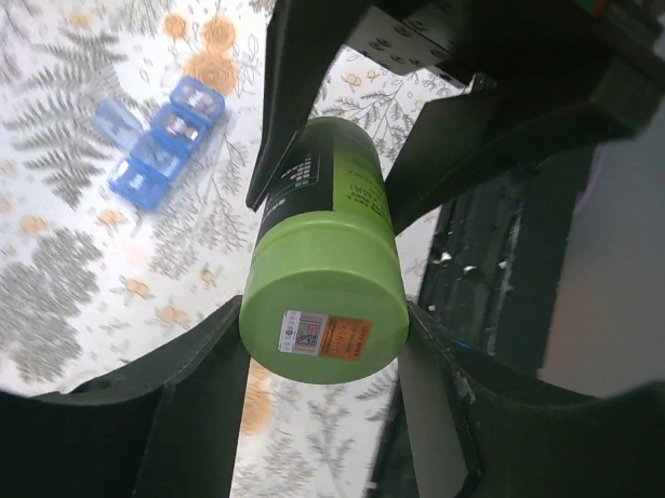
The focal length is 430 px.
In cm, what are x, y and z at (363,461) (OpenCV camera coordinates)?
(2.6, 17.6, 34.5)

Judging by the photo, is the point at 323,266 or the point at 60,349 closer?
the point at 323,266

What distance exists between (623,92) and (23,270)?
389 mm

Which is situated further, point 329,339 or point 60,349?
point 60,349

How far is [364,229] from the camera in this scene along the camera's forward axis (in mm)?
127

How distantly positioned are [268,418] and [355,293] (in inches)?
10.38

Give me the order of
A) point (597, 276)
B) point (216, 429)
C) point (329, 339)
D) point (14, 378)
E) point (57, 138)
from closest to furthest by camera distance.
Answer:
1. point (216, 429)
2. point (329, 339)
3. point (14, 378)
4. point (57, 138)
5. point (597, 276)

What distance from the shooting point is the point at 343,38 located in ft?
0.378

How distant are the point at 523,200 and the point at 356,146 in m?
0.294

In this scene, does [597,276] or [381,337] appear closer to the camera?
[381,337]

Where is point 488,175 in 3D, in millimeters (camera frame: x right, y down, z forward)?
(55, -26, 151)

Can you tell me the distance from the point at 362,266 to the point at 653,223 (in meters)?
0.452

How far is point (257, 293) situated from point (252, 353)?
25 millimetres

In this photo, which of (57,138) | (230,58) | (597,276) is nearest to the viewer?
(57,138)

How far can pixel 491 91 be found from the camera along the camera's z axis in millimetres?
147

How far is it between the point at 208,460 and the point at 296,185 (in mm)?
89

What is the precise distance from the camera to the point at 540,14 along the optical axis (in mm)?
103

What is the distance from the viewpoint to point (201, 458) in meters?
0.088

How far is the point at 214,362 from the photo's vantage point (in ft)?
0.318

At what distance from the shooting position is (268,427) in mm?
338

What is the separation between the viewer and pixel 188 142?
1.143 ft

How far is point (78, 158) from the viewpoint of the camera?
1.138 ft

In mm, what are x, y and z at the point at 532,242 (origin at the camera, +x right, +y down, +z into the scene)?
(190, -6, 403)
